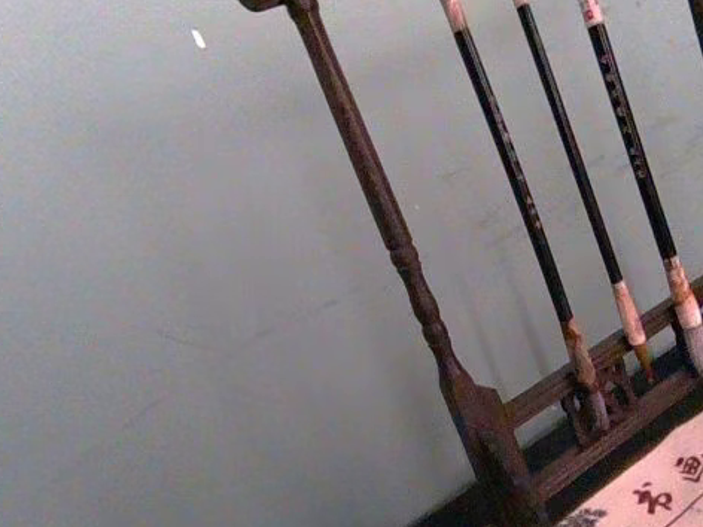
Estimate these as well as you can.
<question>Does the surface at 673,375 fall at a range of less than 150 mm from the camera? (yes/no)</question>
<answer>no</answer>
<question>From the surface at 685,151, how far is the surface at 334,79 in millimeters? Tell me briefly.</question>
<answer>Straight-line distance, the surface at 685,151 to the surface at 334,79: 359 mm.</answer>
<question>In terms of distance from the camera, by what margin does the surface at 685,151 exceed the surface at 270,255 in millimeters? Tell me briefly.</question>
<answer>The range offset of the surface at 685,151 beyond the surface at 270,255 is 92 mm.</answer>
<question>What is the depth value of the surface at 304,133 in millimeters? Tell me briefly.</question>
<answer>The surface at 304,133 has a depth from the camera of 372 mm.</answer>
